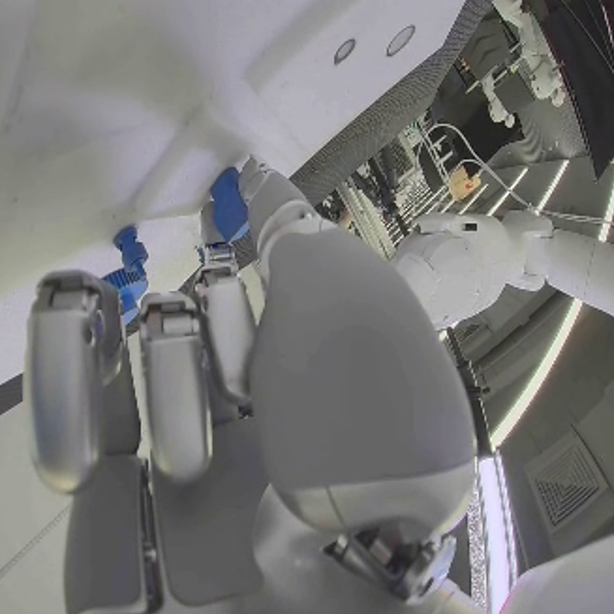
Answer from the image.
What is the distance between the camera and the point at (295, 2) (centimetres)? Depth: 5.9 centimetres.
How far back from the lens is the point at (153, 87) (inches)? 2.1 inches.
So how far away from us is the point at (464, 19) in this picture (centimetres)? Depth: 16.6 centimetres.
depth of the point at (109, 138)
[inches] It's roughly 2.2 inches from the lens.
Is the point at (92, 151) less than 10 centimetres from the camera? Yes
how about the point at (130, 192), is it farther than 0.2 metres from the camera No
